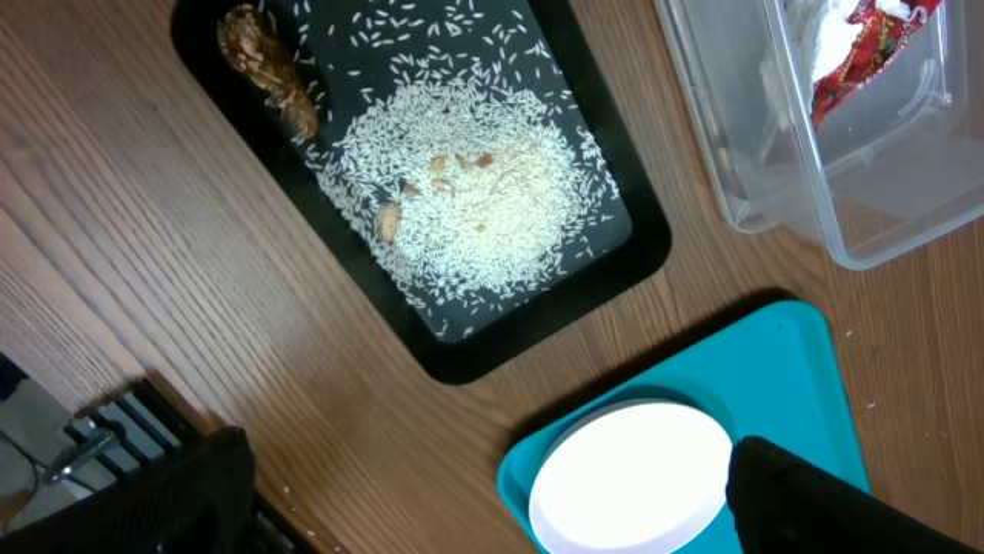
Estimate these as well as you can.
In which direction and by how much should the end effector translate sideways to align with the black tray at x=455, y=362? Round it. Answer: 3 cm left
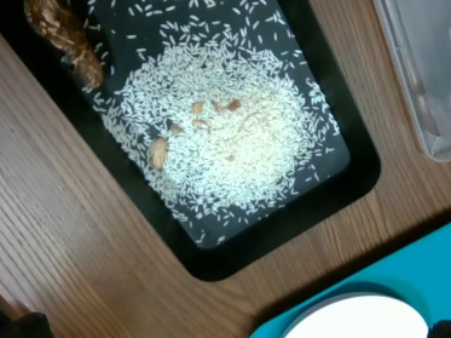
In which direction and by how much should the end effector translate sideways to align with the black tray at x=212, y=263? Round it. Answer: 3 cm left
